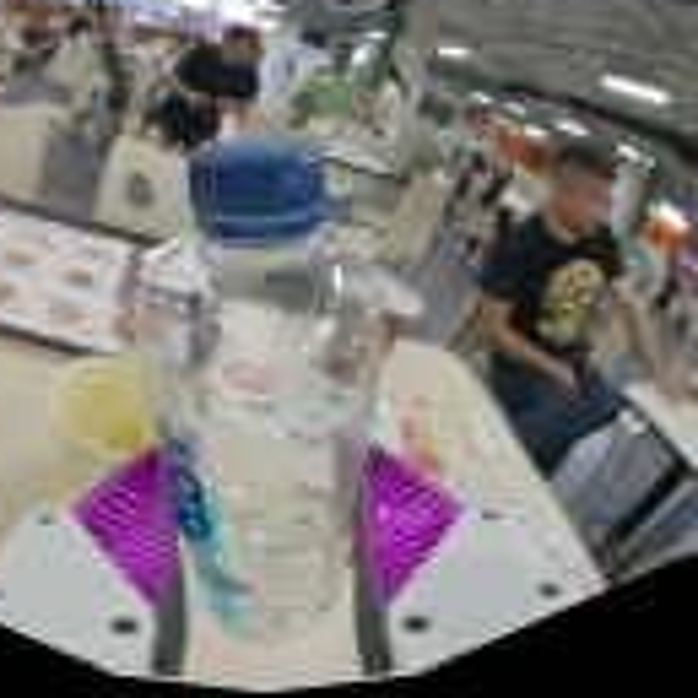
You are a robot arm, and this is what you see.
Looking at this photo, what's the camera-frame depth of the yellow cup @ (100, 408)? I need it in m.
0.297
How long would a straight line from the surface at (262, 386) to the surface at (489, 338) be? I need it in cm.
132.6
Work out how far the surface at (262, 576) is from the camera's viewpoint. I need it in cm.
12.0
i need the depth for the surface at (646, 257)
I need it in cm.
570.4
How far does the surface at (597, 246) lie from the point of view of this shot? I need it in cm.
124.0
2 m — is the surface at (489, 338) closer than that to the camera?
Yes.
